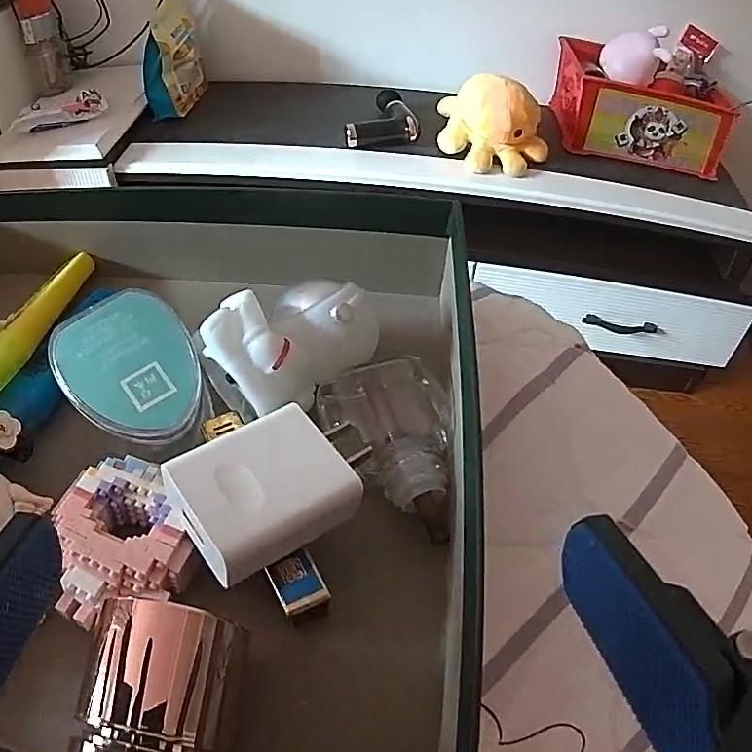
Query: Give me the width of the teal lid, please. Answer in centimeters. Round it.
Result: 5 cm.
Query: Tell which is farther away: the red box or the teal lid.
Result: The red box.
